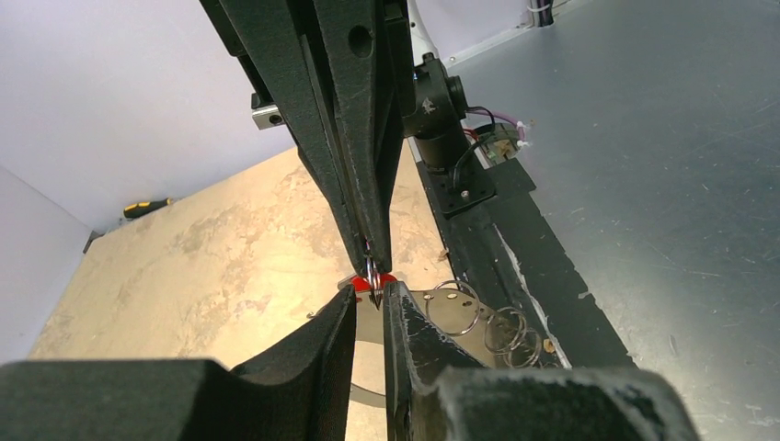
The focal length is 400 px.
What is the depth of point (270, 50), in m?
0.124
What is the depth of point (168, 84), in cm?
70.0
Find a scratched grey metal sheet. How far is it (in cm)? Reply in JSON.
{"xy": [643, 83], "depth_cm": 50.3}
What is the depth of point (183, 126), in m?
0.758
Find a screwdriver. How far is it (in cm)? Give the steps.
Location: (136, 210)
Edges: (124, 214), (171, 199)
Apparent size = sqrt((171 - 124)**2 + (214 - 199)**2) = 49 px
Physical size ~ 10.7 cm
Depth = focal length * physical size / apparent size = 400 * 10.7 / 49 = 87.3 cm
